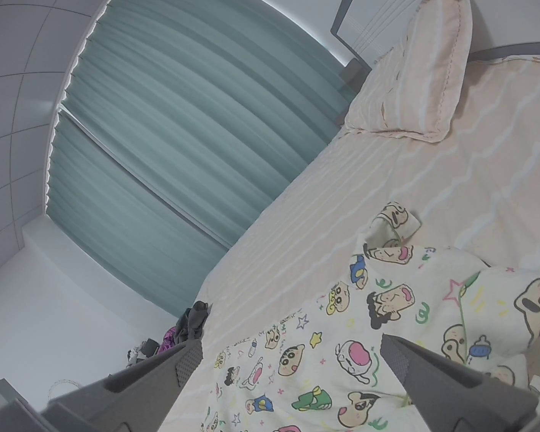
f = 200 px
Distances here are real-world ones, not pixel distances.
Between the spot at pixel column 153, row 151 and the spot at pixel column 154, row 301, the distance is 1.90 meters.
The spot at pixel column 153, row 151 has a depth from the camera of 1.58 meters.
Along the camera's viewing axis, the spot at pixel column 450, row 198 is 0.20 meters out.
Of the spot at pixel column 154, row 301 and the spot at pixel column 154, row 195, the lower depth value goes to the spot at pixel column 154, row 195.
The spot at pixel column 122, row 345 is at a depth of 1.90 meters.
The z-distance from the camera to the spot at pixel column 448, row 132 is 0.27 meters.
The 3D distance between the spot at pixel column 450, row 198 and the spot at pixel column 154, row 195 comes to 2.03 meters.
